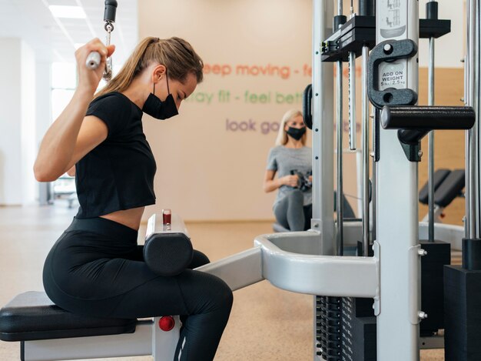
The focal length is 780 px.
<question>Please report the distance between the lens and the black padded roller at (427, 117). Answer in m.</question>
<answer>1.77</answer>
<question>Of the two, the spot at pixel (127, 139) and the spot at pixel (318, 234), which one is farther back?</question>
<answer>spot at pixel (318, 234)</answer>
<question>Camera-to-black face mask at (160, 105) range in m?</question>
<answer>2.16</answer>
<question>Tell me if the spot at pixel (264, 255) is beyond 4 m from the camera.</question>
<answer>no</answer>
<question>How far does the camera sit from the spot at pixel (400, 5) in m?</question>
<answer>1.90</answer>
